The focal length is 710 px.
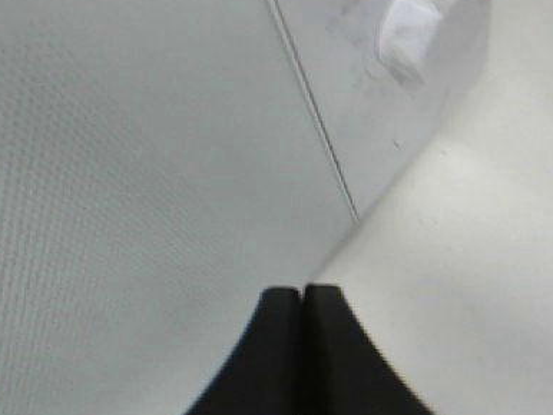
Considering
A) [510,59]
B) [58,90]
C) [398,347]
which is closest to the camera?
[58,90]

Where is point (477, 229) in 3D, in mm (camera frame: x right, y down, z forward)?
(86, 9, 302)

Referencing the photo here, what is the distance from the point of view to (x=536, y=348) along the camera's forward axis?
280mm

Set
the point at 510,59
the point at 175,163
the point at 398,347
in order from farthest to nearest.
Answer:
the point at 510,59 > the point at 398,347 > the point at 175,163

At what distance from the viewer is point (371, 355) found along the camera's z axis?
3.69 inches

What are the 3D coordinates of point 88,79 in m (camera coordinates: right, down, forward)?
(-0.037, -0.025, 0.140)

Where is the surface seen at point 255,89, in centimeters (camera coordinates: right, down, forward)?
(-0.5, -3.1, 18.3)

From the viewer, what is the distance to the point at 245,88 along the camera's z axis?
0.179 m

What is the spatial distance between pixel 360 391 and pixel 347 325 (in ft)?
0.058

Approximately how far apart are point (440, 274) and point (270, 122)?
135mm

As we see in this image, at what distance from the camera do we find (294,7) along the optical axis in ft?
0.581

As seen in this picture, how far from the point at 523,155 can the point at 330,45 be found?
0.473 ft

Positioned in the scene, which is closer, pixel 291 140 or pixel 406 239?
pixel 291 140

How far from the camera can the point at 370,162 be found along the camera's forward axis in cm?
26.0

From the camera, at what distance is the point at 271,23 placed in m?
0.174

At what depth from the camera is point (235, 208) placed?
0.673ft

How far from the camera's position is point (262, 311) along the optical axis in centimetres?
10.7

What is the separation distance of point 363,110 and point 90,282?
0.357 ft

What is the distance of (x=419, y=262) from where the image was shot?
11.87 inches

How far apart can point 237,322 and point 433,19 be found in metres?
0.118

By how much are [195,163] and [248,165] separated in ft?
0.075
